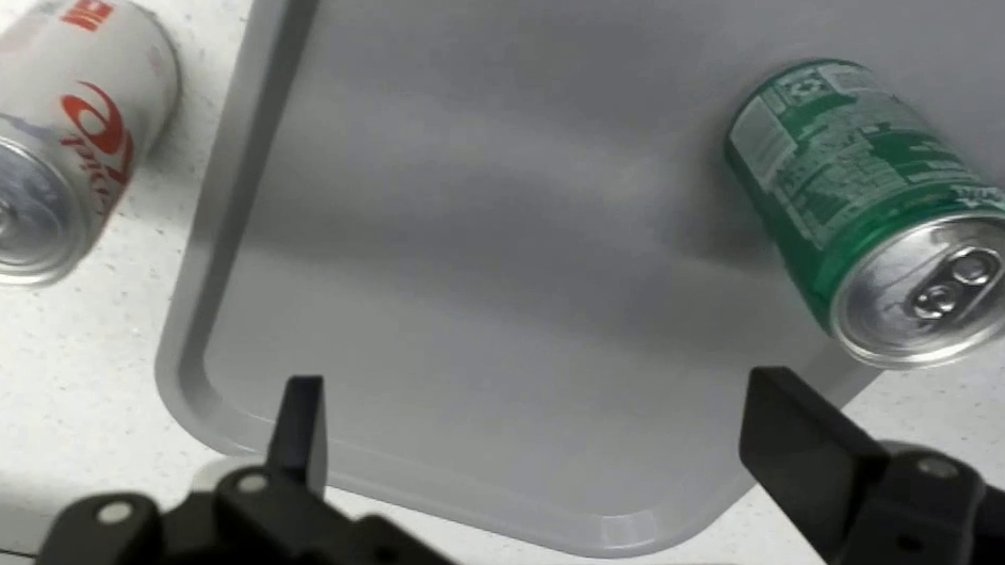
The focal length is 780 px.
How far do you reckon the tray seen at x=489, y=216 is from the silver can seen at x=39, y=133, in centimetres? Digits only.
17.9
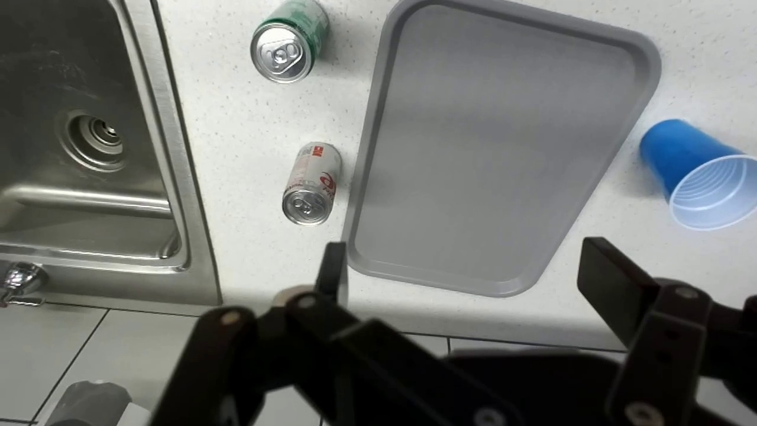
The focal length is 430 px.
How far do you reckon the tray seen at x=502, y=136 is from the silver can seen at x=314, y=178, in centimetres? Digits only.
23.4
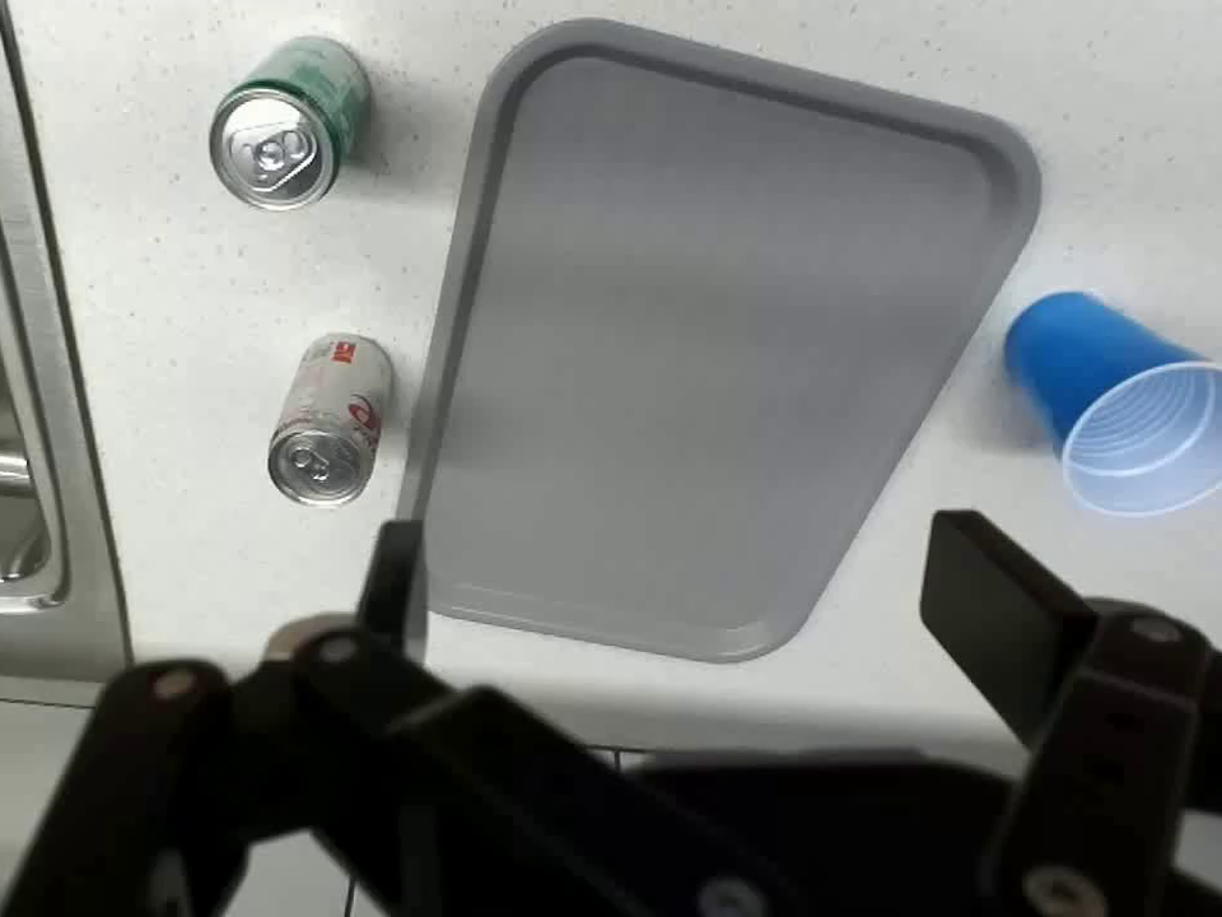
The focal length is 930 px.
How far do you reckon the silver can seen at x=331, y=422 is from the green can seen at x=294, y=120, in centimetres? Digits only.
15.7
